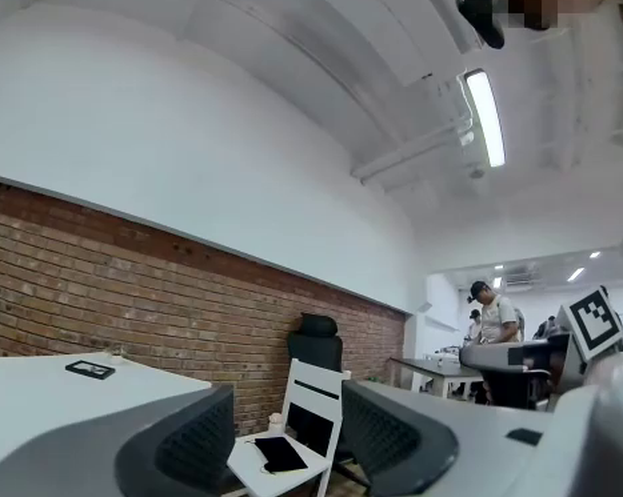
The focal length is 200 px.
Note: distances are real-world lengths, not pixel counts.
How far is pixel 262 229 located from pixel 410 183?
232.7 centimetres

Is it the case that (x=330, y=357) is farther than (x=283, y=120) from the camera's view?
No

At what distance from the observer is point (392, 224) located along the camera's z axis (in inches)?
109.51

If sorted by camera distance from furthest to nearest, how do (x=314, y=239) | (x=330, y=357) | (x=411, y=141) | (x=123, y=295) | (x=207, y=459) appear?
(x=411, y=141), (x=314, y=239), (x=330, y=357), (x=123, y=295), (x=207, y=459)

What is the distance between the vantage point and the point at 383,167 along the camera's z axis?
211.3cm

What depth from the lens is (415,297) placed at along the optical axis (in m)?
2.944

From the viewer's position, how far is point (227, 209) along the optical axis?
1111mm

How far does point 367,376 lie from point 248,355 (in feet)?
4.986

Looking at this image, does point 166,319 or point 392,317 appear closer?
point 166,319

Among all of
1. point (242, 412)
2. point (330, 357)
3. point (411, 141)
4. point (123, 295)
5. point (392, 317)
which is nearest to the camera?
point (123, 295)

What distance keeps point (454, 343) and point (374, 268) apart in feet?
18.951

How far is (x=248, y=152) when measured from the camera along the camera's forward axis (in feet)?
4.296

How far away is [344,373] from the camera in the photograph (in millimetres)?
781

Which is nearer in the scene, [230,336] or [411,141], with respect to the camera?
[230,336]

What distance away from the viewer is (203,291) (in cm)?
102.2

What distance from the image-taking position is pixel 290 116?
68.24 inches

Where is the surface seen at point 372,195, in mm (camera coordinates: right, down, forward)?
(769, -676, 2518)

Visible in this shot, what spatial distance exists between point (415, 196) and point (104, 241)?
3491 millimetres

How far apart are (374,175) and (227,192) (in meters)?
1.697

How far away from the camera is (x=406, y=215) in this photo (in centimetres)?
330.3

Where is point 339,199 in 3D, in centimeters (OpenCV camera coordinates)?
(27.1, -47.7, 195.5)

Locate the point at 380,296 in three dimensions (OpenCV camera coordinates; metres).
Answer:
(0.776, 0.514, 2.151)

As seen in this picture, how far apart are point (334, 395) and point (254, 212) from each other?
1131 mm
